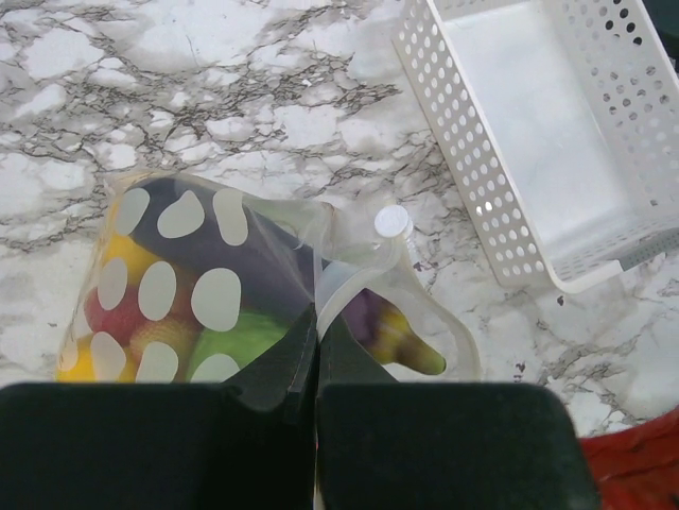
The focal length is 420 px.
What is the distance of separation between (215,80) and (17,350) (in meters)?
0.26

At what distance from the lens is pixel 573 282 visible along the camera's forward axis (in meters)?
0.32

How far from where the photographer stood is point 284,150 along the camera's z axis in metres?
0.37

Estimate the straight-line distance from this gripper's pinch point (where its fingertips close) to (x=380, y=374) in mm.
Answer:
67

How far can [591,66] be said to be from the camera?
42.9 centimetres

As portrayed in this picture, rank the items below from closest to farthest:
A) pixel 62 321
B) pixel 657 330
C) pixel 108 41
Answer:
pixel 62 321 < pixel 108 41 < pixel 657 330

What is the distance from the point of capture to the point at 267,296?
0.19m

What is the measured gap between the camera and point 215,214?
21.1cm

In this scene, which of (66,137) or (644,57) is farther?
(644,57)

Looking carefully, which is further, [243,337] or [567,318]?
[567,318]

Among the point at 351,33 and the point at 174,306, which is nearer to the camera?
the point at 174,306

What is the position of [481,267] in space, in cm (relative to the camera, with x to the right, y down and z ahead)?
(13.0, 0.7, 39.2)

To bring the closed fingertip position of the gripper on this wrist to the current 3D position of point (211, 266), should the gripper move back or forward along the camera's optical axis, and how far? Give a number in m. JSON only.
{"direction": "forward", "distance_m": 0.053}

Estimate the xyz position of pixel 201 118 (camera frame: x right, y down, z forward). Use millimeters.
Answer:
(-121, -121, 353)

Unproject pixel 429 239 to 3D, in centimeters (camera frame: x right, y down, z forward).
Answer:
(7.9, -1.9, 38.4)

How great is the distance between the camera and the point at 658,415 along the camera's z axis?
412 millimetres

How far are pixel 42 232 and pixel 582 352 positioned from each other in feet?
1.59

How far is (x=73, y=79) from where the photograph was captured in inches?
13.19

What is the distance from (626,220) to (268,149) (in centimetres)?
37.6

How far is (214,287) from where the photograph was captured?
0.20 meters

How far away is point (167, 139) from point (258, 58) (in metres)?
0.11

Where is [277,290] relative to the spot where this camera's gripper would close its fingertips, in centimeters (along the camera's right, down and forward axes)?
(-2.4, -0.5, 4.5)

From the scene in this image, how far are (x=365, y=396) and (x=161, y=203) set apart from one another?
218mm

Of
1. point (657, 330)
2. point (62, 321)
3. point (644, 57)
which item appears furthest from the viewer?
point (657, 330)

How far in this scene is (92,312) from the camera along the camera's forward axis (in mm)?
226

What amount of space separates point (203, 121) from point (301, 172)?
0.09m

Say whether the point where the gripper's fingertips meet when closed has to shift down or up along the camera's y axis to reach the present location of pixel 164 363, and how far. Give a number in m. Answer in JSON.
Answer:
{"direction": "down", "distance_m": 0.032}
